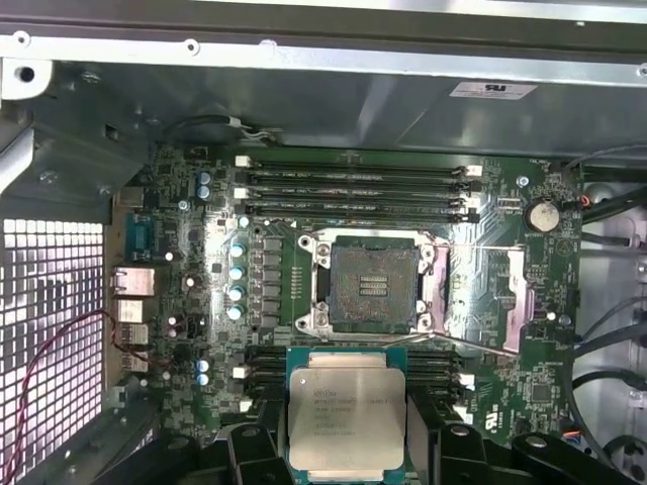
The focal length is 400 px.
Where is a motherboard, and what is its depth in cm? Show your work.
Pixel: (264, 252)
Endpoints: (115, 293), (577, 296)
Size in pixels = √((577 - 115)² + (296 - 293)²) = 462 px
Real size ≈ 30.5 cm
Distance from the camera = focal length × real size / size in pixels = 400 × 30.5 / 462 = 26.4 cm
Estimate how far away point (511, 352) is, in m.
0.222
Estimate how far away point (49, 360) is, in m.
0.187
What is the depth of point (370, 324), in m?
0.274
